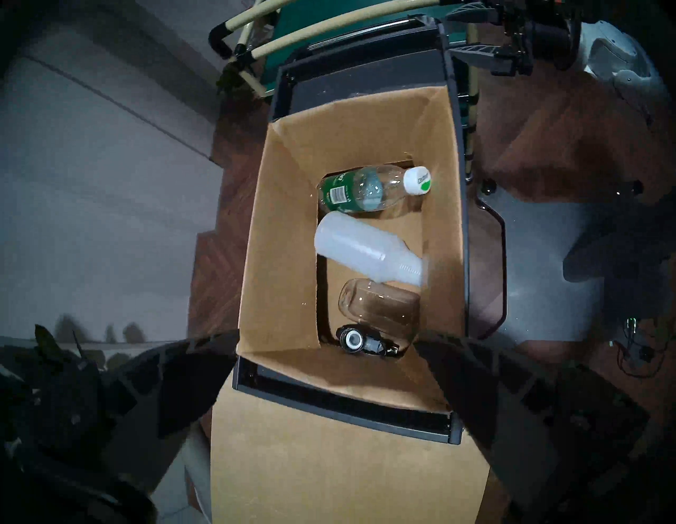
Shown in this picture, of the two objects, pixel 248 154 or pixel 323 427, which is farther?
pixel 248 154

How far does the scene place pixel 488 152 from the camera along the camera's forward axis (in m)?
1.13

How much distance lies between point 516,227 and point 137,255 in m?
2.19

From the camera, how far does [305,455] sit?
0.49m

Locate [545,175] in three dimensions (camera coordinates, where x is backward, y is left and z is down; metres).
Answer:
(-1.004, -0.929, -0.392)

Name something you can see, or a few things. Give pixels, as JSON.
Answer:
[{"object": "clear jar", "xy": [380, 308]}, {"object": "box", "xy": [278, 256]}, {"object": "green-labelled clear bottle", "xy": [366, 190]}, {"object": "white bottle", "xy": [362, 252]}]

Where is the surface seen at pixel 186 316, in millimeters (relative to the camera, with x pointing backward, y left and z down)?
(-1931, 1190, 423)

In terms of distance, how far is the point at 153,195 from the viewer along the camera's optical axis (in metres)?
1.52

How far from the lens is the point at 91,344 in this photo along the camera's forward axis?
125.7 centimetres

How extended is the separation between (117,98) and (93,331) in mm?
1584

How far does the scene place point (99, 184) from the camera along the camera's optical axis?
120.8 centimetres

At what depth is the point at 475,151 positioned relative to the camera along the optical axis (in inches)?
45.38

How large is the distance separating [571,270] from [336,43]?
103.7 cm

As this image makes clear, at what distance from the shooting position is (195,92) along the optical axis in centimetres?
208.0

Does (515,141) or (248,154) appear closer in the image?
(515,141)

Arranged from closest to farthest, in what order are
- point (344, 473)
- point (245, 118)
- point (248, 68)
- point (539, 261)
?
1. point (344, 473)
2. point (248, 68)
3. point (539, 261)
4. point (245, 118)

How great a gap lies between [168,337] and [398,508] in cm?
195.9

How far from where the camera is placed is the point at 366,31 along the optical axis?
459mm
